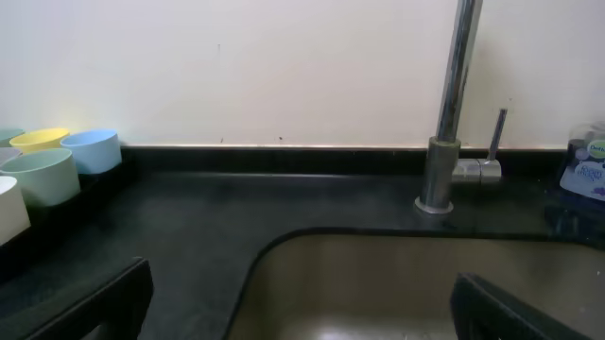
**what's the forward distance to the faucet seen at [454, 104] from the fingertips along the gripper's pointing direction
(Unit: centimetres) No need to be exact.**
29 cm or so.

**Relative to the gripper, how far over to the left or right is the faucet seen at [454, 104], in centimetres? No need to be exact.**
For the faucet seen at [454, 104]: 17 cm right.

